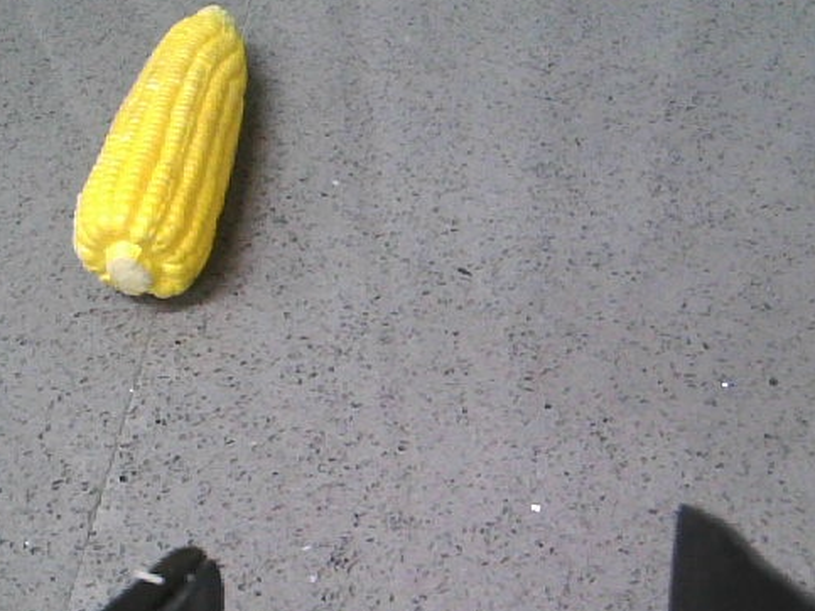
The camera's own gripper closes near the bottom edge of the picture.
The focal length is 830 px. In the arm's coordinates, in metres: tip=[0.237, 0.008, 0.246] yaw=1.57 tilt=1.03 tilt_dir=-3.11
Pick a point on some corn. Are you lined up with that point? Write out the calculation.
Corn: at (149, 203)
Going straight down, the gripper lands: below the image
Offset right in the image ≈ -0.113 m
Offset up in the image ≈ 0.193 m
Image right, in the arm's axes = (cos(yaw), sin(yaw)) = (cos(1.57), sin(1.57)) = (0.001, 1.000)
Image up, in the arm's axes = (-sin(yaw), cos(yaw)) = (-1.000, 0.001)
Move = offset right × image right + offset up × image up = -0.113 × (0.001, 1.000) + 0.193 × (-1.000, 0.001) = (-0.193, -0.113) m
Goal = tip + move = (0.237, 0.008) + (-0.193, -0.113) = (0.044, -0.105) m
Length of the move = √((-0.193)² + (-0.113)²) = 0.224 m
Lined up (within 0.02 m)? 0.224 ≥ 0.02, so no
